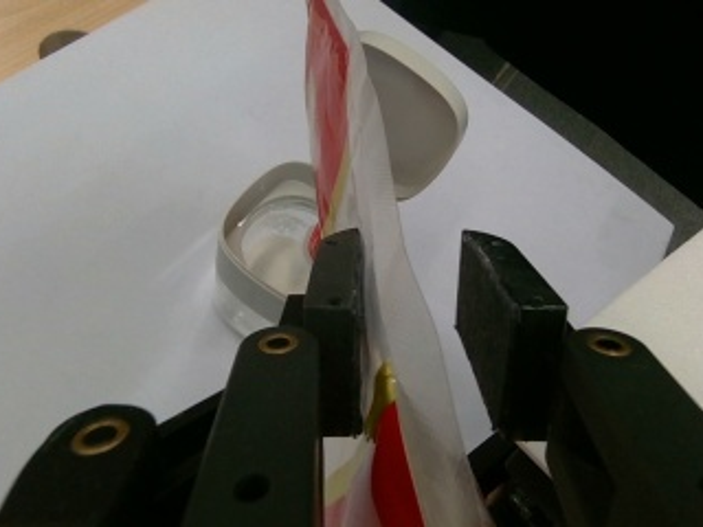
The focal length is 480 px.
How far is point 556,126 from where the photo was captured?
4.218 ft

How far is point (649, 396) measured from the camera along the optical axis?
0.06m

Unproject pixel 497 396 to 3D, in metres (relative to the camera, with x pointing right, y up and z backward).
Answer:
(0.026, -0.023, -0.083)

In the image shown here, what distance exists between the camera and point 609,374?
0.07 meters

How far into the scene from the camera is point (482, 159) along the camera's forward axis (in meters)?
0.43

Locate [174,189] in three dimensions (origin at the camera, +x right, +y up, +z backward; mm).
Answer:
(-126, 53, -343)

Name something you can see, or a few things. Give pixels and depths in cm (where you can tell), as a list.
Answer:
- canister (273, 247): 29.6 cm
- bag (383, 253)

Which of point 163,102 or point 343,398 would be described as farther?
point 163,102

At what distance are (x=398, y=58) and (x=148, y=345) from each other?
222mm

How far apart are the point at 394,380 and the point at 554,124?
1.38 meters

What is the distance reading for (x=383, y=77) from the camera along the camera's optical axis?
20.9 cm

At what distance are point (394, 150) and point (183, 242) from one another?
17.0 cm

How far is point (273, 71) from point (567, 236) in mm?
295

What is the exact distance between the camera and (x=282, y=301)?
22.4cm

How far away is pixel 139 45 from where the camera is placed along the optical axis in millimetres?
384

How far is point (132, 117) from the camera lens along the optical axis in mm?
357

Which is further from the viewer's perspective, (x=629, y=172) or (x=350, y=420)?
(x=629, y=172)
